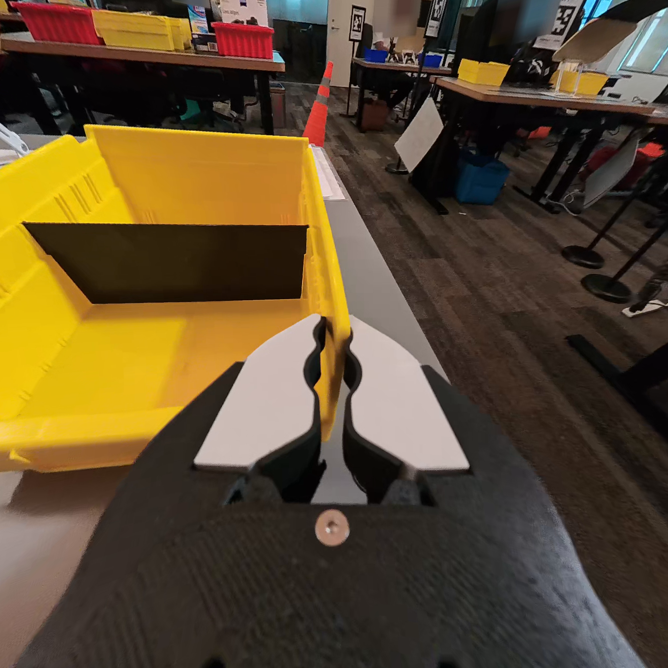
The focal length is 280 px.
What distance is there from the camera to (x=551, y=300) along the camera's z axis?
1.505 meters

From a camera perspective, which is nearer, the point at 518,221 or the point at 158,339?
the point at 158,339

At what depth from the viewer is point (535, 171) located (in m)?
3.108

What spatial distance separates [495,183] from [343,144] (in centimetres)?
185.6

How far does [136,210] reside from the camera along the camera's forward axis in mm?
309

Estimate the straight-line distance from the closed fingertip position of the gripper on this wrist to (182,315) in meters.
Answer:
0.168

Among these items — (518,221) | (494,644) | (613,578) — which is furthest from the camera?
(518,221)

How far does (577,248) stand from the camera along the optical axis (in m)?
1.860

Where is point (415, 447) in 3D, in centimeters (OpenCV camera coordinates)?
(2.0, 2.8, 6.9)

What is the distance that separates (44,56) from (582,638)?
216.4cm

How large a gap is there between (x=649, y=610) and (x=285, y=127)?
4.598 m

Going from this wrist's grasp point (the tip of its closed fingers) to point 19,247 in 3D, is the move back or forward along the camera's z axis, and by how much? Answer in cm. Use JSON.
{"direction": "forward", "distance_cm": 4.2}

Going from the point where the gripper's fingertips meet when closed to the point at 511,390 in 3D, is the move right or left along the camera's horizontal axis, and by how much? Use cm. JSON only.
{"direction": "right", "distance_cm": 69.2}

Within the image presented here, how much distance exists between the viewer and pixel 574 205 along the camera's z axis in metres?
2.377

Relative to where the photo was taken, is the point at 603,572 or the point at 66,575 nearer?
the point at 66,575

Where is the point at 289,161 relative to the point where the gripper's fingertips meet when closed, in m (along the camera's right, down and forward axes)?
(-0.048, -0.180, 0.158)

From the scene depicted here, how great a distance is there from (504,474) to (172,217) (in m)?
0.383

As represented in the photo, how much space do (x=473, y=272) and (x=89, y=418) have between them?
5.956 ft

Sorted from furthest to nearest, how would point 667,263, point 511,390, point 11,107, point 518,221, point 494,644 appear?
point 518,221
point 11,107
point 667,263
point 511,390
point 494,644

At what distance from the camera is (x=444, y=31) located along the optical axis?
3652 mm

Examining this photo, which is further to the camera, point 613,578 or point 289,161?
point 613,578

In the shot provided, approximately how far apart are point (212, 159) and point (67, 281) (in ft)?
0.589

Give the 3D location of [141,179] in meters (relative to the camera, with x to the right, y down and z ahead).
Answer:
(-0.202, -0.162, 0.294)

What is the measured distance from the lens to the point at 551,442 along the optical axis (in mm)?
961

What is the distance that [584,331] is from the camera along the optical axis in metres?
1.355

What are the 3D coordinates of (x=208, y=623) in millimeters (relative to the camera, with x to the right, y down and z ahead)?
(-18, 41, 40)

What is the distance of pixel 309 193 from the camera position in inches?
9.26
